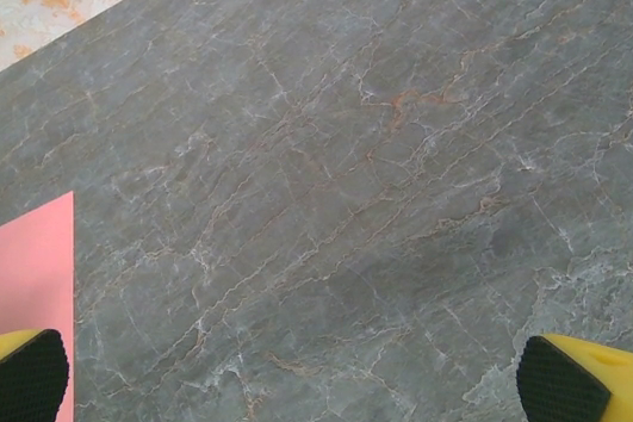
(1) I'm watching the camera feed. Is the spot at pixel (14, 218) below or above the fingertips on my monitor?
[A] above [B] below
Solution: A
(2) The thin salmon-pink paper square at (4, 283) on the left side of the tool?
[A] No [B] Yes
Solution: B
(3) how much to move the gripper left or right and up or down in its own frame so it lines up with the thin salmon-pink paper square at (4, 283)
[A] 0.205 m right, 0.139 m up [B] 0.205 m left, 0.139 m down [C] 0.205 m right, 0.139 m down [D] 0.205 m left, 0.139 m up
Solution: B
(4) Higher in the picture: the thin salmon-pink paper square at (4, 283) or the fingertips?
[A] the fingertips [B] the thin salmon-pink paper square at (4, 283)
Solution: B
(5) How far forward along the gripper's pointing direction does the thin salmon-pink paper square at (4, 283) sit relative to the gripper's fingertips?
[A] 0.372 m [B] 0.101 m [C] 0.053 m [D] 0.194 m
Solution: D
